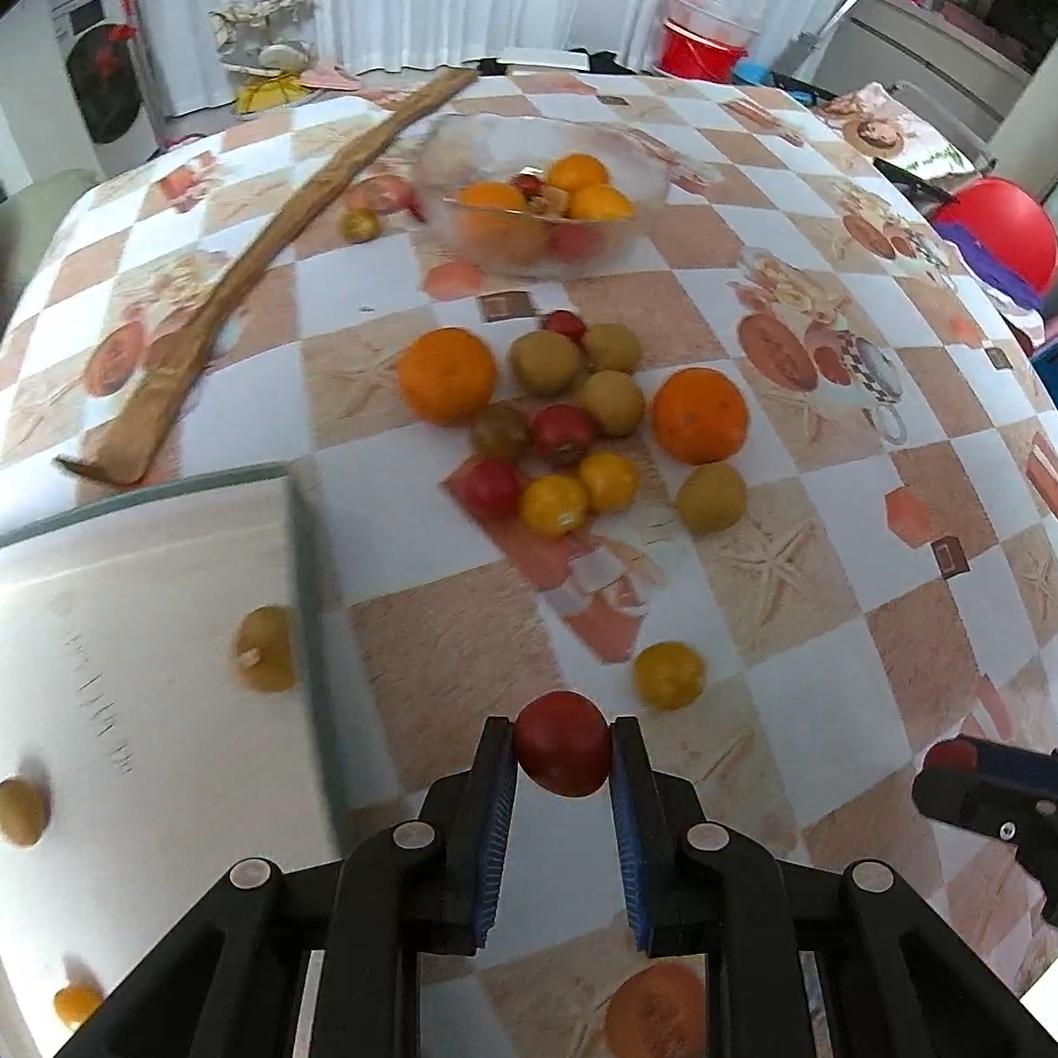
I want to know how far the yellow tomato at (608, 476) is from the camera.
Answer: About 18.4 centimetres
The yellow tomato at (608, 476): how wide?
Answer: About 1.9 centimetres
How far is the yellow tomato at (608, 476) located from the white tray at (146, 697)?
Answer: About 18.5 centimetres
Please tell me the depth of the long wooden stick as seen from the camera.
Answer: About 17.7 centimetres
How far back from the lens is the white tray?
Answer: About 14.8 centimetres
